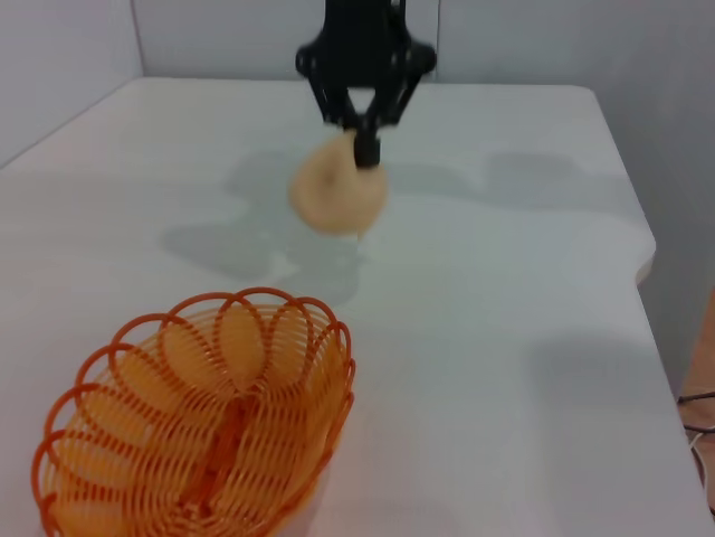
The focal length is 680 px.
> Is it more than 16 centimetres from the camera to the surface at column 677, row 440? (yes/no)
yes
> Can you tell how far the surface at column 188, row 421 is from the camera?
around 35.4 centimetres
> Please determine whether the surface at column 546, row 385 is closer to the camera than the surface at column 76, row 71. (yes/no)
yes
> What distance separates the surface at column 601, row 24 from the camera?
around 79.0 centimetres
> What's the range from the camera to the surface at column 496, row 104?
around 79.2 centimetres
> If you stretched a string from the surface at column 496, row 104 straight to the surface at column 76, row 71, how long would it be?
around 47.2 centimetres
